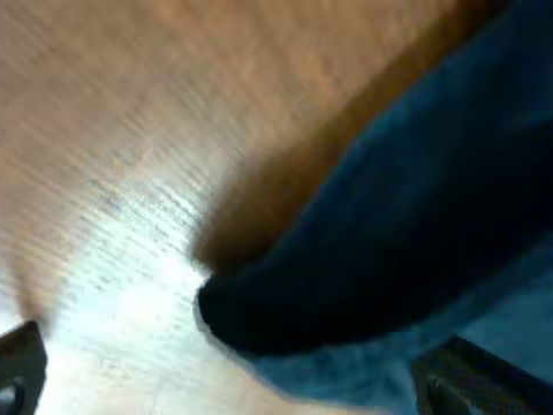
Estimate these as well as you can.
How far ahead of your fingertips is the cloth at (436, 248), counting only the way the gripper faces? Give it in cm.

0.8 centimeters along the approach axis.

Q: lateral offset of the cloth from the end effector's fingertips. Give it in cm.

Best guess: 5.3 centimeters right.

Check the wrist cam and decide if the hand goes up or down to aim at the cloth.

Up, as the camera sees it.

